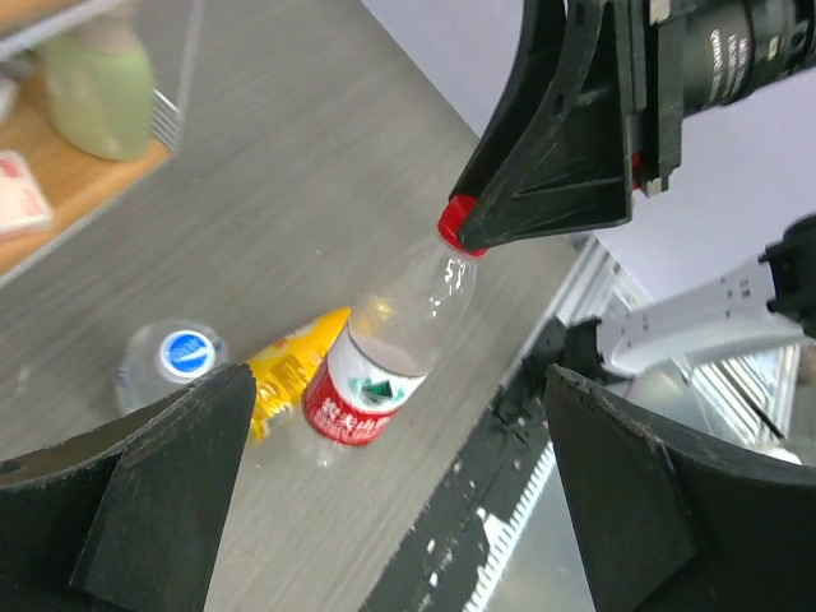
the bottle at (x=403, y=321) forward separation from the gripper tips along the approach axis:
3.6 inches
